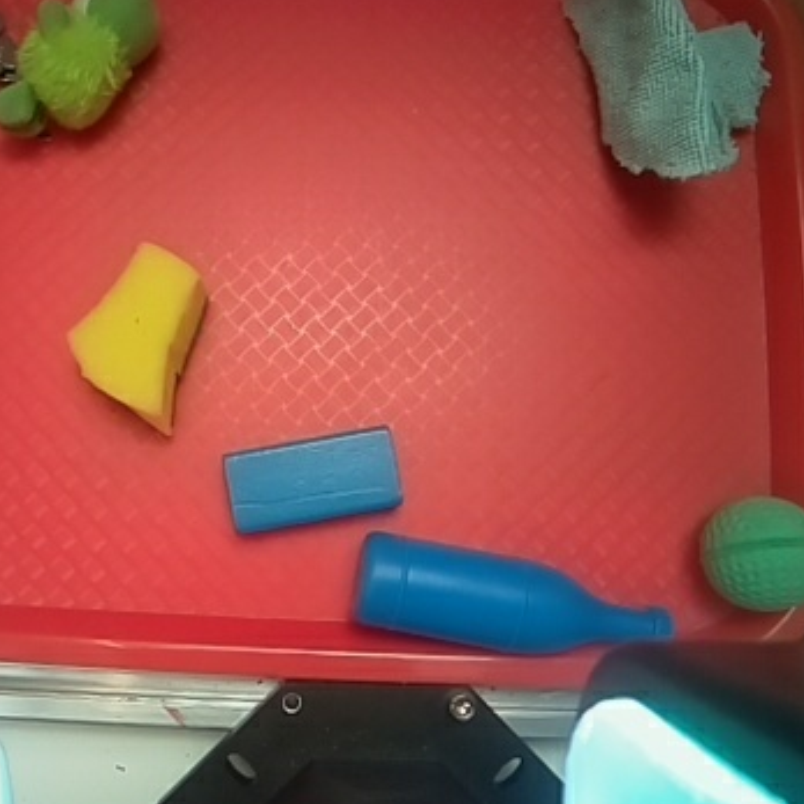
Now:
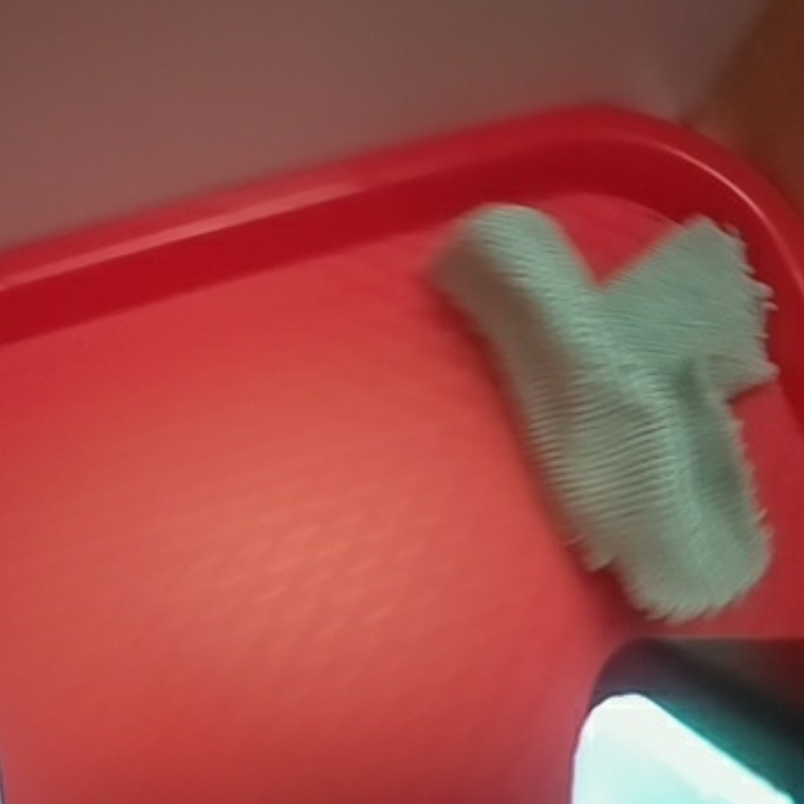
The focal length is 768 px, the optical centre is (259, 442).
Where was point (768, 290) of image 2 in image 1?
[768, 76]
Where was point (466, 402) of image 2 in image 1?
[558, 84]
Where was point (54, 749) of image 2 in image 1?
[255, 195]
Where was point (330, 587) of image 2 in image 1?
[440, 159]
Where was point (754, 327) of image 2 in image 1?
[752, 95]
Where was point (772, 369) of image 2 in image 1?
[754, 119]
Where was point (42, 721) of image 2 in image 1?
[253, 179]
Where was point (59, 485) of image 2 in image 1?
[297, 55]
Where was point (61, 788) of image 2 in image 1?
[253, 217]
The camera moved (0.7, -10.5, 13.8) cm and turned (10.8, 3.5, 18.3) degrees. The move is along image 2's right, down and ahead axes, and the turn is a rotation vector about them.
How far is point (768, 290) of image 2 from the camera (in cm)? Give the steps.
Match in image 1: (768, 76)
Lens distortion: too large to triangulate
Depth by eye: about 19.6 cm
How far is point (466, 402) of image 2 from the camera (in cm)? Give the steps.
Match in image 1: (558, 84)
Lens distortion: too large to triangulate
Depth by eye: about 20.1 cm
